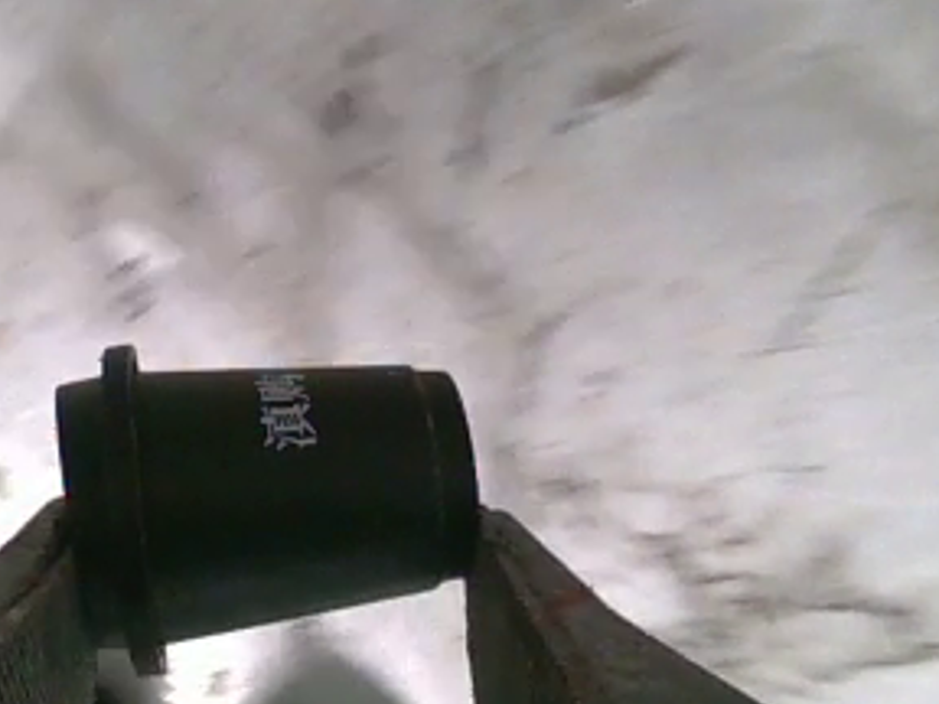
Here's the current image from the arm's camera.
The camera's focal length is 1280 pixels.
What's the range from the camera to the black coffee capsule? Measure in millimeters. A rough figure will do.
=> 137
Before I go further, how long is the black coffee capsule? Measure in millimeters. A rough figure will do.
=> 45
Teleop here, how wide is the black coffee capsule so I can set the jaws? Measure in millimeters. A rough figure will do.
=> 29
